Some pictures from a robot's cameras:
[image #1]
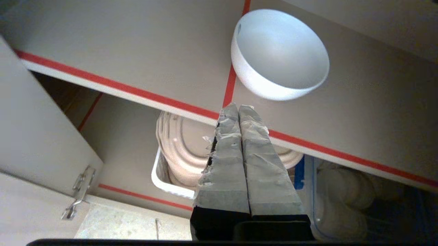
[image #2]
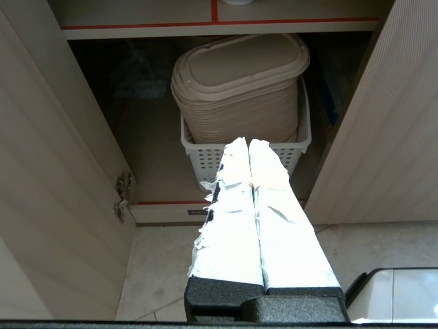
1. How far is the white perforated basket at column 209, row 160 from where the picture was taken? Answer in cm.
62.9 cm
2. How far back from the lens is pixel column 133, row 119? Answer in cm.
92.0 cm
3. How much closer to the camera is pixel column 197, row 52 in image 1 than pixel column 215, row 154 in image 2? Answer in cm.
32.0 cm
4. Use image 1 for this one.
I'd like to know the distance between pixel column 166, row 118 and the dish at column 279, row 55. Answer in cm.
19.6 cm
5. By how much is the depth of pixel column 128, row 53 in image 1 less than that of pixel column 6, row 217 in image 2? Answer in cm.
7.1 cm
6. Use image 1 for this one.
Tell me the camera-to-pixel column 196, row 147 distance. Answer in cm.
34.3 cm
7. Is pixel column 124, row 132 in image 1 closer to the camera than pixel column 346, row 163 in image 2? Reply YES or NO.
NO
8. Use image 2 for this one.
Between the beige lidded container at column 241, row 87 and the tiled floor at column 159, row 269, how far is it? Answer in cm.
48.2 cm
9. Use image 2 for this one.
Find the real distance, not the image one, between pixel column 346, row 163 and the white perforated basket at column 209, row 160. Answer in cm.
26.9 cm
